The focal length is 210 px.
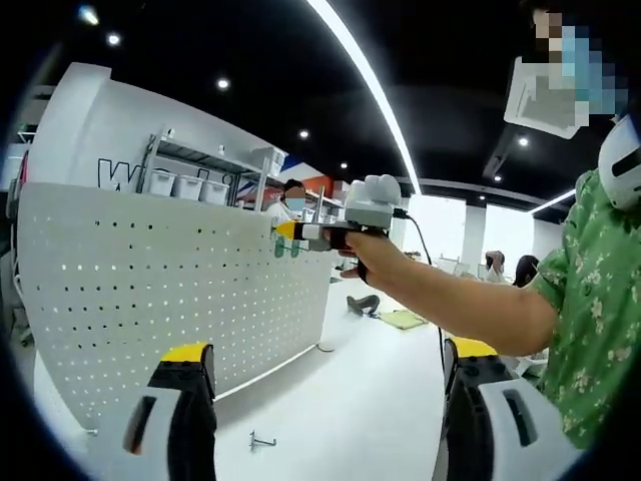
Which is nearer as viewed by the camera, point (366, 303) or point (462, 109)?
point (366, 303)

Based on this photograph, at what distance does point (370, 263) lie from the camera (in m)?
0.270

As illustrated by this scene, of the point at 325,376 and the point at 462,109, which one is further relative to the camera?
the point at 462,109

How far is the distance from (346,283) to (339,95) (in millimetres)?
2413

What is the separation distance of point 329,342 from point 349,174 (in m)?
5.337

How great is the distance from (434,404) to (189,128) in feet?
10.648

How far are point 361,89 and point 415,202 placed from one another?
4.058 m

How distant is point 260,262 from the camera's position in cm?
38.0

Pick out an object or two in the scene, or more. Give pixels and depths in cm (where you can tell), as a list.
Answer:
- white desk [351,401]: 37.5 cm
- loose metal hook [253,440]

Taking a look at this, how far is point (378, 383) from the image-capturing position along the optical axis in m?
0.450

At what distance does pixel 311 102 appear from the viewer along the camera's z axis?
8.386 feet

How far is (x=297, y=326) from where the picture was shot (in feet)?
1.708

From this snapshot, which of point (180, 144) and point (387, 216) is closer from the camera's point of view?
point (387, 216)

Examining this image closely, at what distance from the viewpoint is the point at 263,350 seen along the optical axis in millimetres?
415

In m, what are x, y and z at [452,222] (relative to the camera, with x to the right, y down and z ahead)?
(3.448, -0.614, 5.021)

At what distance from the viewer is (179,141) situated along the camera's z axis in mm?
1528

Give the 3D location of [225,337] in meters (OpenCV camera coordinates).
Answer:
(-0.178, 0.163, 0.323)

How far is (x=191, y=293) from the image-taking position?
26.1 cm
